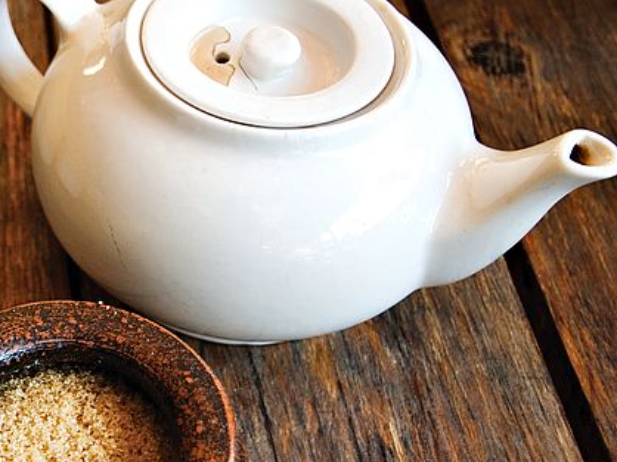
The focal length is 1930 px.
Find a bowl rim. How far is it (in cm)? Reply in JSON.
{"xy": [73, 347], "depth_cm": 57.7}
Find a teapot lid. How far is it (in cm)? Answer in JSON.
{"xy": [264, 42], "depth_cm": 59.1}
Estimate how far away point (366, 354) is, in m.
0.649
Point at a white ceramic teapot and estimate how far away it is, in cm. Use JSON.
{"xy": [262, 146], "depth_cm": 58.0}
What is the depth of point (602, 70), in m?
0.747
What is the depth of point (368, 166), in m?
0.585
